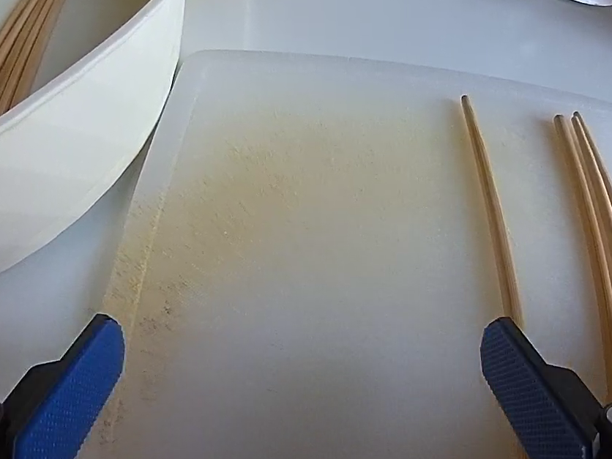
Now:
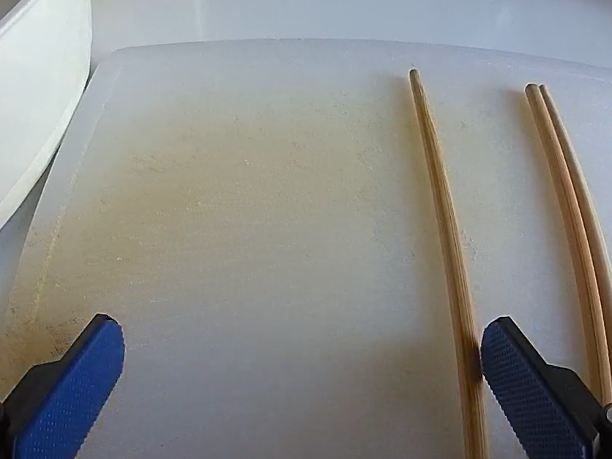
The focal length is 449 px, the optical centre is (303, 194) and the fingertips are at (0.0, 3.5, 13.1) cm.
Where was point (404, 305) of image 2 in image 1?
[459, 298]
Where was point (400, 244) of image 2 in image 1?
[461, 243]
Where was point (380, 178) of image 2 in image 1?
[440, 185]
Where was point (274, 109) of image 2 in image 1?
[352, 119]
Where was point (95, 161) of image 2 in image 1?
[194, 147]
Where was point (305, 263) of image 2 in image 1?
[385, 252]
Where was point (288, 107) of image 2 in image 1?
[363, 119]
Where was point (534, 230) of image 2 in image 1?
[564, 239]
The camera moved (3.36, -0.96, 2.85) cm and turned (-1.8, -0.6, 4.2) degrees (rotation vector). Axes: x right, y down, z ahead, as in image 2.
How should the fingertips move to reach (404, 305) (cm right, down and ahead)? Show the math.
Same point in image 1: (459, 298)
Lens distortion: too large to triangulate
Estimated depth: about 13.0 cm
Right of the camera: about 3.0 cm
Down from the camera: about 3.4 cm
From the fingertips = (right, down, depth) - fingertips = (3.0, 3.4, 13.0) - (0.0, 3.5, 13.1) = (3.0, -0.1, -0.1) cm
Is that point where the fingertips would close? maybe
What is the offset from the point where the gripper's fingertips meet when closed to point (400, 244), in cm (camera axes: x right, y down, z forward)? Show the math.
Same point in image 1: (461, 243)
Lens distortion: too large to triangulate
Estimated depth: about 14.2 cm
Right of the camera = (x - centre x) * depth / focal length = (400 - 303) * 14.2 / 449 = 3.1 cm
Down from the camera = (y - centre y) * depth / focal length = (244 - 194) * 14.2 / 449 = 1.6 cm
From the fingertips = (right, down, depth) - fingertips = (3.1, 1.6, 14.2) - (0.0, 3.5, 13.1) = (3.1, -1.9, 1.1) cm
Is that point where the fingertips would close? no
